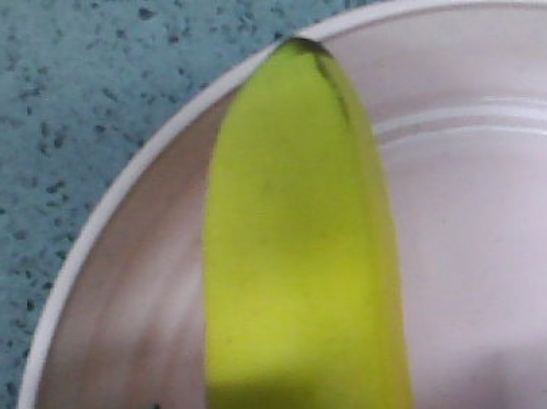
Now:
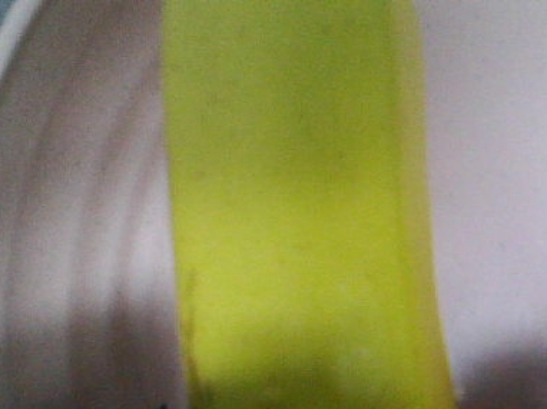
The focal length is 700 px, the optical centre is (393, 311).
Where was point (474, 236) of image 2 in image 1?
[448, 371]
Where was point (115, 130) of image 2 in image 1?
[164, 297]
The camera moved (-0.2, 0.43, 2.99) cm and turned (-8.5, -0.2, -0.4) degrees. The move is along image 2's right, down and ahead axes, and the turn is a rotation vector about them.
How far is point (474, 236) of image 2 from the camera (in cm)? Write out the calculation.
Match in image 1: (448, 371)
Lens distortion: small
Without the rotation = (448, 371) rotated by (8.5, 0.2, 0.4) degrees = (450, 267)
Parallax in y = 267 − 236 = 31 px
Pixels from centre = 267 − 311 = -44 px
Depth = (focal length × move down − pixels from centre × move ahead) / parallax = (700 × 0.43 − (-44) × 2.99) / 31 = (301 − (-131.56)) / 31 = 432.56 / 31 = 14.0 cm
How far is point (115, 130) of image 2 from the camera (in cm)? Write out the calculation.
Match in image 1: (164, 297)
Lens distortion: small
Without the rotation = (164, 297) rotated by (8.5, 0.2, 0.4) degrees = (164, 190)
Parallax in y = 190 − 130 = 60 px
Pixels from centre = 190 − 311 = -121 px
Depth = (focal length × move down − pixels from centre × move ahead) / parallax = (700 × 0.43 − (-121) × 2.99) / 60 = (301 − (-361.79)) / 60 = 662.79 / 60 = 11.0 cm
